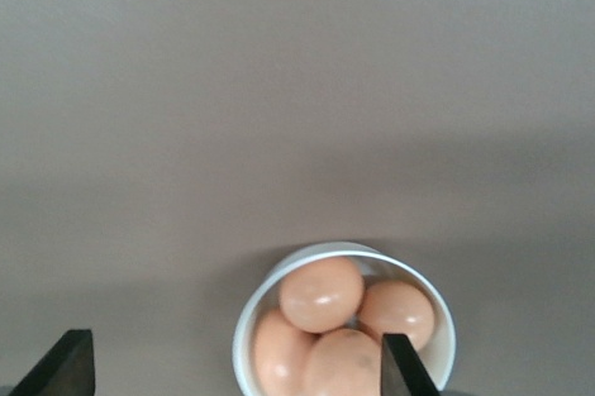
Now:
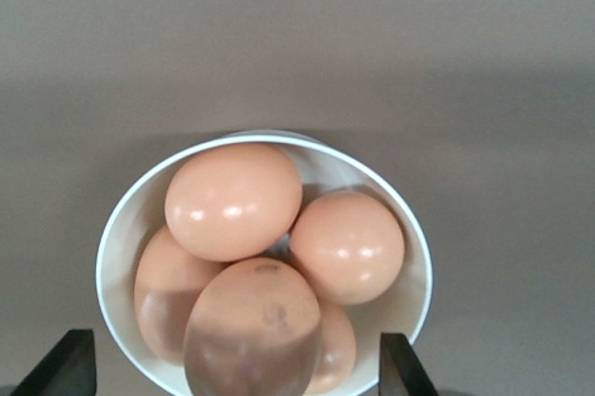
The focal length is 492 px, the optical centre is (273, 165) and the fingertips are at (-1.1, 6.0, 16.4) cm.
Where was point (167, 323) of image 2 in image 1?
[283, 376]
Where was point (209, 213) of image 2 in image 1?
[311, 302]
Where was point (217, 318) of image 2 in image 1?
[327, 368]
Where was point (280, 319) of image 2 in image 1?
[368, 365]
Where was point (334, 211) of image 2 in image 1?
[387, 295]
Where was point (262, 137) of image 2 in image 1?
[337, 251]
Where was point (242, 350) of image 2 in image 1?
[347, 388]
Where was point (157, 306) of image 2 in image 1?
[276, 365]
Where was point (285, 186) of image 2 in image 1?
[354, 281]
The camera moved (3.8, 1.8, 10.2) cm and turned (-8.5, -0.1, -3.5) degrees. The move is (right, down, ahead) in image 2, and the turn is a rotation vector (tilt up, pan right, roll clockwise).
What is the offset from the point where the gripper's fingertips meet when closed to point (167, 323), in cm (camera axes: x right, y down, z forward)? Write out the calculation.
Match in image 1: (283, 376)
Lens distortion: small
Without the rotation = (283, 376) rotated by (8.5, 0.1, 3.5) degrees = (273, 294)
Parallax in x = 273 - 167 = 106 px
Pixels from centre = 273 - 273 = 0 px
Depth = (focal length · move right - pixels from centre · move ahead) / parallax = (492 · 3.8 - 0 · 10.2) / 106 = (1869.6 - 0) / 106 = 1869.6 / 106 = 17.6 cm
Right of the camera = (x - centre x) · depth / focal length = (167 - 273) · 17.6 / 492 = -3.8 cm
Down from the camera = (y - centre y) · depth / focal length = (323 - 165) · 17.6 / 492 = 5.7 cm
From the fingertips = (right, down, depth) - fingertips = (-3.8, 5.7, 17.6) - (-1.1, 6.0, 16.4) = (-2.7, -0.3, 1.2) cm
Would closing now pinch that exact spot? maybe
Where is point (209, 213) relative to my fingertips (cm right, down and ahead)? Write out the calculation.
Match in image 1: (311, 302)
Lens distortion: small
Without the rotation = (311, 302) rotated by (8.5, 0.1, 3.5) degrees = (305, 228)
Parallax in x = 305 - 209 = 96 px
Pixels from centre = 305 - 273 = 32 px
Depth = (focal length · move right - pixels from centre · move ahead) / parallax = (492 · 3.8 - 32 · 10.2) / 96 = (1869.6 - 326.4) / 96 = 1543.2 / 96 = 16.1 cm
Right of the camera = (x - centre x) · depth / focal length = (209 - 273) · 16.1 / 492 = -2.1 cm
Down from the camera = (y - centre y) · depth / focal length = (213 - 165) · 16.1 / 492 = 1.6 cm
From the fingertips = (right, down, depth) - fingertips = (-2.1, 1.6, 16.1) - (-1.1, 6.0, 16.4) = (-1.0, -4.4, -0.3) cm
Would closing now pinch that exact spot? no
